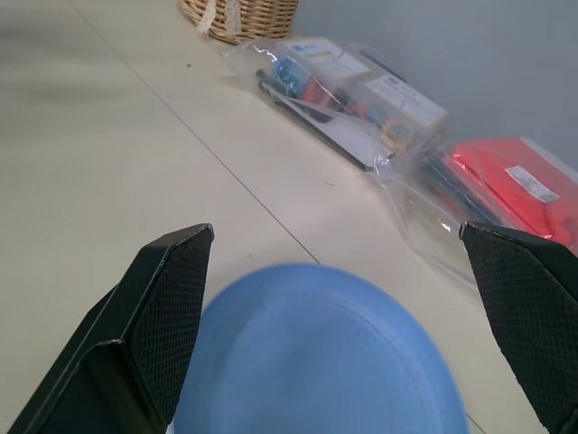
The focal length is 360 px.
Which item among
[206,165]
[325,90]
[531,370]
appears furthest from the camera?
[325,90]

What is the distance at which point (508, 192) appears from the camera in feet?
1.423

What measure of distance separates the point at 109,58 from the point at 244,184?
0.898 feet

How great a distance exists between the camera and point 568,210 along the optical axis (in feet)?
1.481

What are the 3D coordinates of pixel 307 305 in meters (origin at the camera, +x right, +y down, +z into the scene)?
(0.019, 0.072, 0.287)

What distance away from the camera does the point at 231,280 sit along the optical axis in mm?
289

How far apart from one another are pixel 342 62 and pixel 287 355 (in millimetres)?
453

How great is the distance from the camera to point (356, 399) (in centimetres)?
25.1

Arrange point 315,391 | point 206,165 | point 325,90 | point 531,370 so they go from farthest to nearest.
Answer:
point 325,90 > point 206,165 > point 315,391 > point 531,370

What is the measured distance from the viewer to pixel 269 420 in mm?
222

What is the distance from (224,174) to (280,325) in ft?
0.592

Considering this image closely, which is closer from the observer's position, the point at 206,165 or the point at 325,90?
the point at 206,165

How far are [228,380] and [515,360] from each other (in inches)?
7.45

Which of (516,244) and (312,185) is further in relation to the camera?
(312,185)

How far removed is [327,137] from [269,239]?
206mm

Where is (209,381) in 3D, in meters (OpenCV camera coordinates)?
(-0.047, 0.104, 0.224)

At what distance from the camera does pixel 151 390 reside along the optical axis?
0.064 metres

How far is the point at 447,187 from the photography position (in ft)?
1.383

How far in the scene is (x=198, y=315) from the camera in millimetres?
90

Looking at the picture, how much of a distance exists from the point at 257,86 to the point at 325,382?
0.420 metres

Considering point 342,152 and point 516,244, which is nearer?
point 516,244

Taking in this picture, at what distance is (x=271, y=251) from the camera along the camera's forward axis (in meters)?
0.329

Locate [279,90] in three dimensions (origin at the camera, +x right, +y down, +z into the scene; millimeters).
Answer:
(-6, -173, 491)
